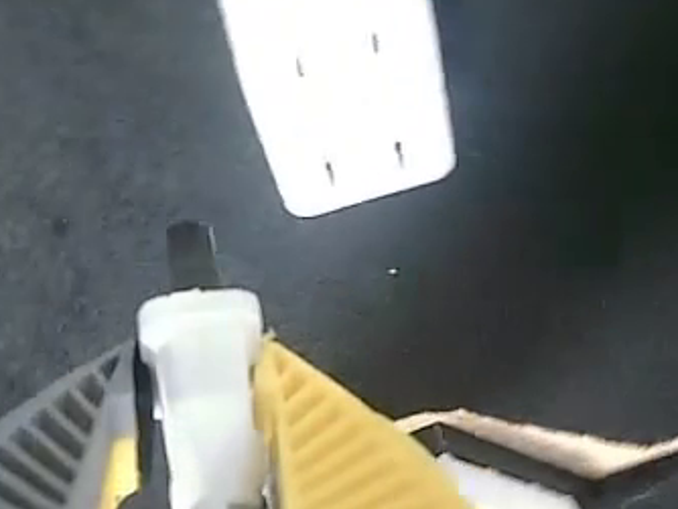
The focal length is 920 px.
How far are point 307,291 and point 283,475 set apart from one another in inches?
3.91

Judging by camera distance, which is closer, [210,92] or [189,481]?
[189,481]

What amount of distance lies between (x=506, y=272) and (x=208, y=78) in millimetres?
84

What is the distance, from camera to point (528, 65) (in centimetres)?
17.4

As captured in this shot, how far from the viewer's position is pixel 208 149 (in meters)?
0.173

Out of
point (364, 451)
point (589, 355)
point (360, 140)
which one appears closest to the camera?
point (364, 451)

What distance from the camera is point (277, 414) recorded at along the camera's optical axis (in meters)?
0.115

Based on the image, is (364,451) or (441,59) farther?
(441,59)

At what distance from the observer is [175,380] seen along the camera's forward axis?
0.121 m

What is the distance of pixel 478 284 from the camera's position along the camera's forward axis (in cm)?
21.1

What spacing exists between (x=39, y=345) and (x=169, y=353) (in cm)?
8.9

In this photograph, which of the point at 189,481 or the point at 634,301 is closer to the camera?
the point at 189,481

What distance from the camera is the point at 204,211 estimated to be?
0.183m

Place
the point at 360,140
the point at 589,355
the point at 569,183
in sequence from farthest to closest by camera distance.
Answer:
the point at 589,355 → the point at 569,183 → the point at 360,140

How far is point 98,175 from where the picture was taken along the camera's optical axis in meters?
0.172

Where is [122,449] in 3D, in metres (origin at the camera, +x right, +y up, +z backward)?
(-0.026, -0.024, -0.110)

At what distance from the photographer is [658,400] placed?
24.9cm

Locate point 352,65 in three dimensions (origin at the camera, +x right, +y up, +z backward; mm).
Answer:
(2, 29, -144)

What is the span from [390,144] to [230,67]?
0.106ft

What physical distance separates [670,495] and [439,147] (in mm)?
162

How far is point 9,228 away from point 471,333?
10.8 centimetres

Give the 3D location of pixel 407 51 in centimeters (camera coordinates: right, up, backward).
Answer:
(1.0, 3.2, -14.5)

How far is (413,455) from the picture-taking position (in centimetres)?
10.7
